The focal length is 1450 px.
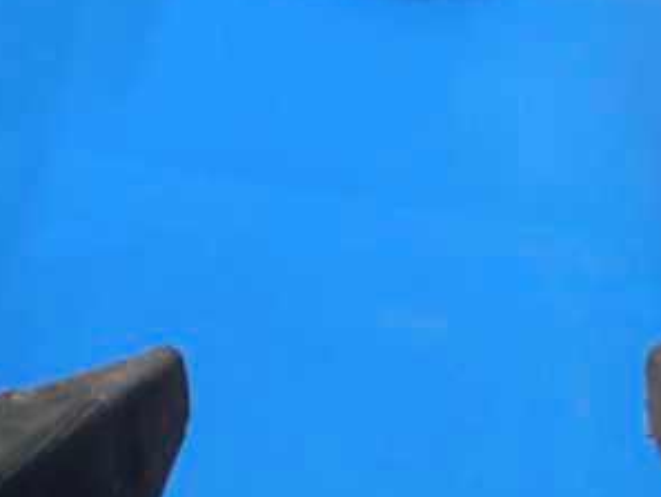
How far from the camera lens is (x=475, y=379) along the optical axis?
524mm

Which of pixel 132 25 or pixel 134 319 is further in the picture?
pixel 132 25

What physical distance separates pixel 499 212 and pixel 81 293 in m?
0.17

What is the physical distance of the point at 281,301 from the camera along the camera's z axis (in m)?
0.54

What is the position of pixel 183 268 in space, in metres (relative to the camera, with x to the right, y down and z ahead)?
(-0.055, 0.008, 0.549)

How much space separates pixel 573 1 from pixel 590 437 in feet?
0.89

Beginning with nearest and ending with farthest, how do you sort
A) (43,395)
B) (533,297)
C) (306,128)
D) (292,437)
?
1. (43,395)
2. (292,437)
3. (533,297)
4. (306,128)

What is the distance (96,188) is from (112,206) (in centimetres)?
1.2

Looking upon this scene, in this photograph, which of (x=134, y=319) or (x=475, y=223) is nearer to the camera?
(x=134, y=319)

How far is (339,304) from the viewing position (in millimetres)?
545

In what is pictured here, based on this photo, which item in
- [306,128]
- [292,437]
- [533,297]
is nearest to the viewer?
[292,437]

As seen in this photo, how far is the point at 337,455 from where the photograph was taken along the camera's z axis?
1.608ft

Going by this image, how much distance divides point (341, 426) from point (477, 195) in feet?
0.47

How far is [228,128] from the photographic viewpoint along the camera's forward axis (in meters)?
0.61

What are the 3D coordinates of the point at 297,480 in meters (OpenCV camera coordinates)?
(-0.011, 0.077, 0.481)

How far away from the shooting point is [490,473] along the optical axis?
1.615ft

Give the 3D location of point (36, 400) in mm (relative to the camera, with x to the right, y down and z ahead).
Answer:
(-26, 13, 130)

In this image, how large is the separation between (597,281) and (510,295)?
0.123 ft

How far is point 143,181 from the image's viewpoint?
0.58 m

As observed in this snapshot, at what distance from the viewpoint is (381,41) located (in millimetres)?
670

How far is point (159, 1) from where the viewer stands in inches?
26.48

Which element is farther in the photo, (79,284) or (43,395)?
(79,284)

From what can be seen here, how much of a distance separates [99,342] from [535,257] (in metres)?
0.18
